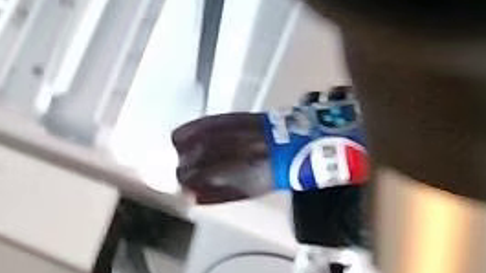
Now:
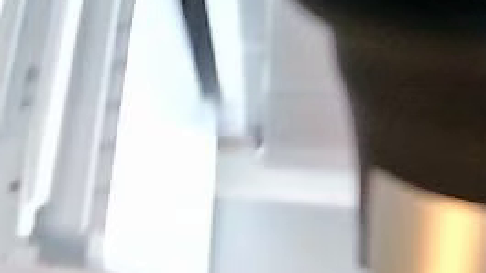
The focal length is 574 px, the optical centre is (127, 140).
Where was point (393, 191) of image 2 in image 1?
on the gripper
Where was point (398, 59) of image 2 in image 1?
on the gripper
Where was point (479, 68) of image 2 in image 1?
on the gripper
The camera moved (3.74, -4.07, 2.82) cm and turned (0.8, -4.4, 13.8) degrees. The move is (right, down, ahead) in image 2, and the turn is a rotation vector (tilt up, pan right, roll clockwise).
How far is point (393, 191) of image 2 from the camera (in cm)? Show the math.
Same point in image 1: it moves with the camera, so can't triangulate
Estimated depth ≈ 9.3 cm
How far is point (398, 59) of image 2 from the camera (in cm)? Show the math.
Same point in image 1: it moves with the camera, so can't triangulate
Estimated depth ≈ 6.8 cm
